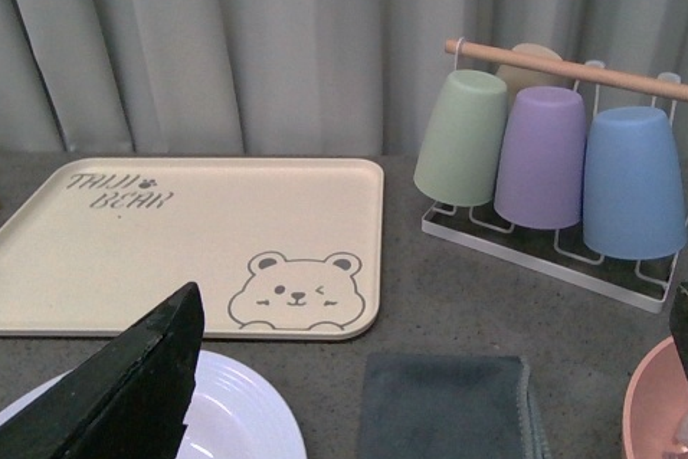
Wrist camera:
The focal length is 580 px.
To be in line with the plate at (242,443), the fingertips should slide 3.7in to the left.
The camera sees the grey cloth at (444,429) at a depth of 14.7in.
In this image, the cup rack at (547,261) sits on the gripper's right.
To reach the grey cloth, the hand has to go right.
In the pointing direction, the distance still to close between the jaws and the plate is 5.8in.
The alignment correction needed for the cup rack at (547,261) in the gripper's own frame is 5.6in to the right and 10.3in down.
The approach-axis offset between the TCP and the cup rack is 13.0in.
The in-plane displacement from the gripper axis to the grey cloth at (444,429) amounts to 1.3in to the right and 10.4in down.
